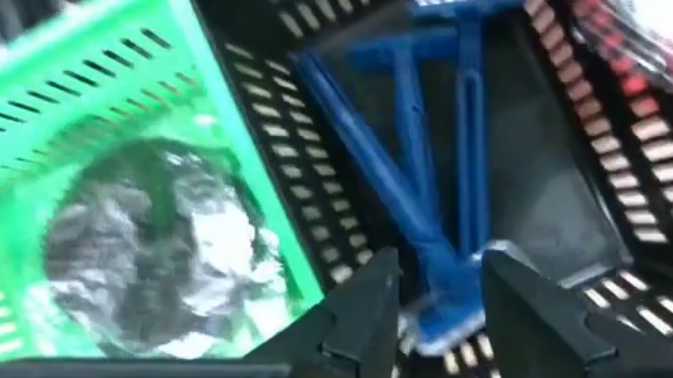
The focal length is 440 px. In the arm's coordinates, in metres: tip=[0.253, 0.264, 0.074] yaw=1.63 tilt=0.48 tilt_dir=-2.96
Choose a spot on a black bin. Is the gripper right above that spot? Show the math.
Black bin: at (670, 245)
Going straight down, the gripper lands at: (439, 271)
Error right in the image: about 0.073 m
Error up in the image: about 0.009 m
Image right, in the arm's axes = (cos(yaw), sin(yaw)) = (cos(1.63), sin(1.63)) = (-0.059, 0.998)
Image up, in the arm's axes = (-sin(yaw), cos(yaw)) = (-0.998, -0.059)
Move = error right * image right + error up * image up = 0.073 * (-0.059, 0.998) + 0.009 * (-0.998, -0.059) = (-0.013, 0.072) m
Target = tip + move = (0.253, 0.264) + (-0.013, 0.072) = (0.240, 0.336) m
Length of the move = sqrt((-0.013)^2 + 0.072^2) = 0.073 m
Lined up (within 0.02 m)? 0.073 >= 0.02, so no
